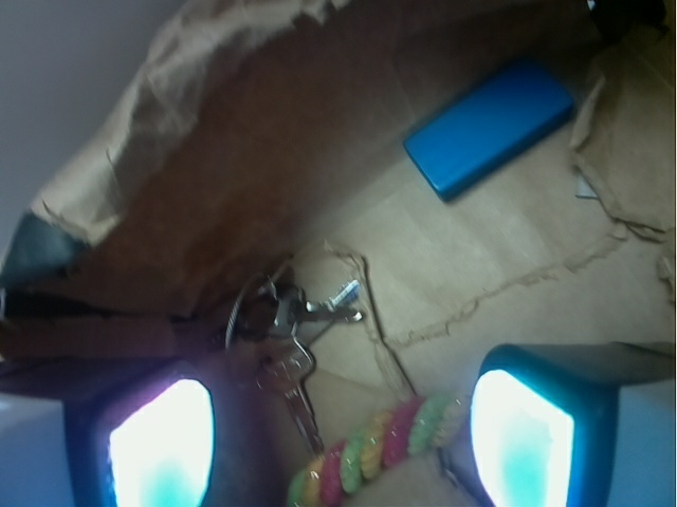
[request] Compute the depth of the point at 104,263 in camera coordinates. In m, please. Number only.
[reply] 0.12
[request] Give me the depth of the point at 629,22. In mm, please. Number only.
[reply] 120
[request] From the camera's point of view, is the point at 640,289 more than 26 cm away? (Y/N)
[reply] N
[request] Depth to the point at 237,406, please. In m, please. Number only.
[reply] 0.17
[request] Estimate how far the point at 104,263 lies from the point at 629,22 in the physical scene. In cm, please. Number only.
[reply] 22
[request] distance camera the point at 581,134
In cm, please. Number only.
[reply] 12
